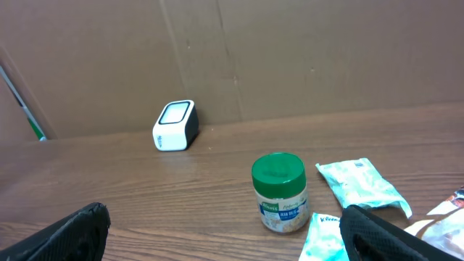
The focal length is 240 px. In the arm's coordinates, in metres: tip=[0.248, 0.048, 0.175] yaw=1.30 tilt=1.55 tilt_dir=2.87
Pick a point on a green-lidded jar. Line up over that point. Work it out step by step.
Green-lidded jar: pixel (278, 170)
Going straight down, the gripper lands: below the image
Error right in the image ≈ 0.036 m
Error up in the image ≈ 0.166 m
Image right, in the arm's axes = (cos(yaw), sin(yaw)) = (cos(1.30), sin(1.30)) = (0.267, 0.964)
Image up, in the arm's axes = (-sin(yaw), cos(yaw)) = (-0.964, 0.267)
Move = error right × image right + error up × image up = 0.036 × (0.267, 0.964) + 0.166 × (-0.964, 0.267) = (-0.150, 0.079) m
Target = tip + move = (0.248, 0.048) + (-0.150, 0.079) = (0.098, 0.127) m
Distance to move = √((-0.150)² + 0.079²) = 0.170 m
Lined up before moving (within 0.02 m)? 0.170 ≥ 0.02, so no
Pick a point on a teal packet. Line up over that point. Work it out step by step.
Teal packet: pixel (359, 187)
Going straight down, the gripper lands: below the image
Error right in the image ≈ 0.140 m
Error up in the image ≈ 0.176 m
Image right, in the arm's axes = (cos(yaw), sin(yaw)) = (cos(1.30), sin(1.30)) = (0.267, 0.964)
Image up, in the arm's axes = (-sin(yaw), cos(yaw)) = (-0.964, 0.267)
Move = error right × image right + error up × image up = 0.140 × (0.267, 0.964) + 0.176 × (-0.964, 0.267) = (-0.132, 0.182) m
Target = tip + move = (0.248, 0.048) + (-0.132, 0.182) = (0.116, 0.230) m
Distance to move = √((-0.132)² + 0.182²) = 0.225 m
Lined up before moving (within 0.02 m)? 0.225 ≥ 0.02, so no
